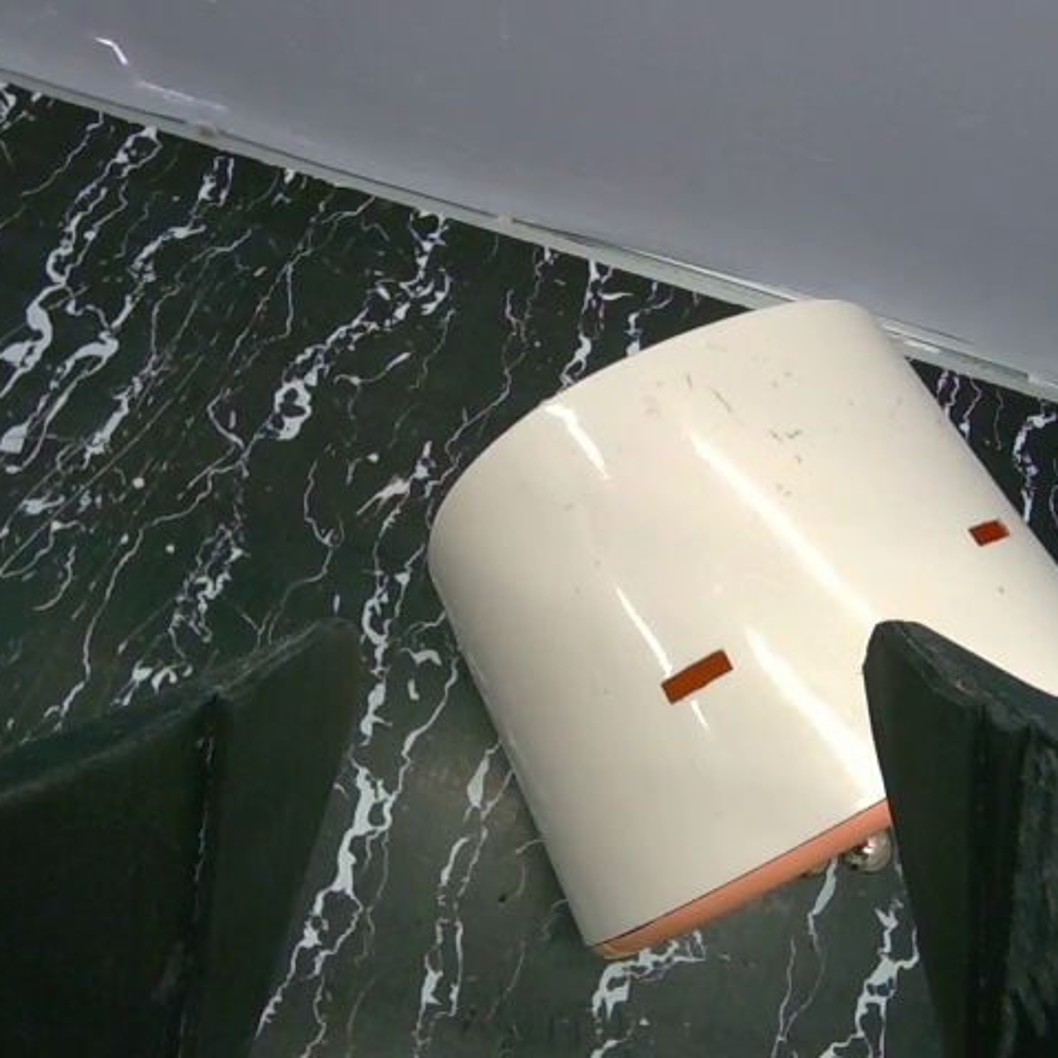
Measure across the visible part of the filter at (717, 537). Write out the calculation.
True size ~ 16.8 cm
Opposite edges: (626, 360), (871, 834)
Size in pixels = sqrt((871 - 626)**2 + (834 - 360)**2) = 534 px
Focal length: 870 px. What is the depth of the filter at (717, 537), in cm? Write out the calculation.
Distance from the camera = focal length * true size / size in pixels = 870 * 16.8 / 534 = 27.4 cm
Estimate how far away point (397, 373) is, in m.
0.563
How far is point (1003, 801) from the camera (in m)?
0.094
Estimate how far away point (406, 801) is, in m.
0.464
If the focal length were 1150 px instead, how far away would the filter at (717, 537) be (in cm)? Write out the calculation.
Distance from the camera = focal length * true size / size in pixels = 1150 * 16.8 / 534 = 36.2 cm
